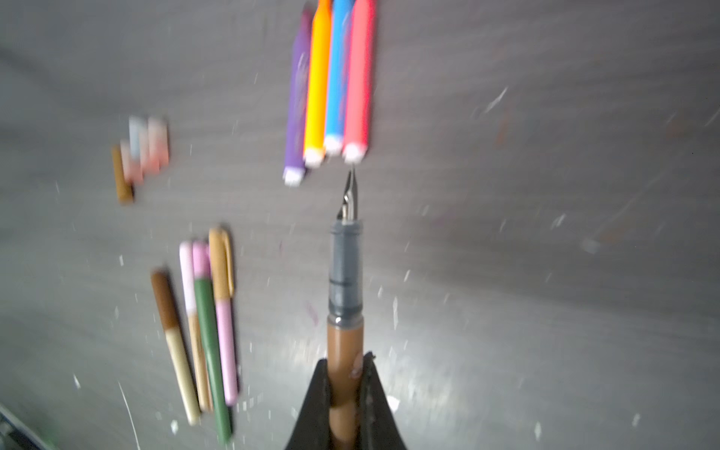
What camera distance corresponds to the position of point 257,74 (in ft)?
0.711

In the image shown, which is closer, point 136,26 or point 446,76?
point 446,76

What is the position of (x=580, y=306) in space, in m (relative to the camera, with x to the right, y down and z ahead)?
(0.123, 0.039, 0.132)

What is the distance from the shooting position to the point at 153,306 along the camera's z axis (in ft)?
0.875

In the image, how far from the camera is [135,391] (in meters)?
0.278

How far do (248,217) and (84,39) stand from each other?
0.357 m

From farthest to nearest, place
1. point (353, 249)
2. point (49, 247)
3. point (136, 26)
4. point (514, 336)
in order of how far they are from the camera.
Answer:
point (49, 247)
point (136, 26)
point (514, 336)
point (353, 249)

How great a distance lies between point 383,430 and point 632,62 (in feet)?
0.631

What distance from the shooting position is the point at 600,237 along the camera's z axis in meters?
0.129

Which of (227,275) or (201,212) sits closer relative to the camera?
(227,275)

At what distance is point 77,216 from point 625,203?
53.3cm

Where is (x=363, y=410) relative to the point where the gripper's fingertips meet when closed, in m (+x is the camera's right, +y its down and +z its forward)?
(0.006, -0.003, -0.025)

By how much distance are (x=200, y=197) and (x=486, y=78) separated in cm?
24.7

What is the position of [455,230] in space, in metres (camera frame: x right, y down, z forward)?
(0.068, 0.002, 0.155)

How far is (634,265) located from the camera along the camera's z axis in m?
0.124

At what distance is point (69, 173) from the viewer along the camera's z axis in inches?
13.43

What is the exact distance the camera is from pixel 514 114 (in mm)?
144

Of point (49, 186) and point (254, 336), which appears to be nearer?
point (254, 336)

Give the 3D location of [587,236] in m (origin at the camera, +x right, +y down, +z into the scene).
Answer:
(0.126, 0.005, 0.131)

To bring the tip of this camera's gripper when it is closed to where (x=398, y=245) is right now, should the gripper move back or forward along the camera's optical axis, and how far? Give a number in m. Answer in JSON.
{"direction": "forward", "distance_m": 0.074}

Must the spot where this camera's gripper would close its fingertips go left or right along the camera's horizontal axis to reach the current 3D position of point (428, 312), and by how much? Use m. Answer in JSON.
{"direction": "right", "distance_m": 0.054}

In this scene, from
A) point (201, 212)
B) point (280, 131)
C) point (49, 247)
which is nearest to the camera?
point (280, 131)

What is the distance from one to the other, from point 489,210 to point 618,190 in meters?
0.057

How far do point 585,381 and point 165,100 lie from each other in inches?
15.45

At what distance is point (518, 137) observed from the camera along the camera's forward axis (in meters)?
0.143

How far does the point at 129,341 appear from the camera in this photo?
283 mm

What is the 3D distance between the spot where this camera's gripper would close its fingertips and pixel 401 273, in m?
0.085
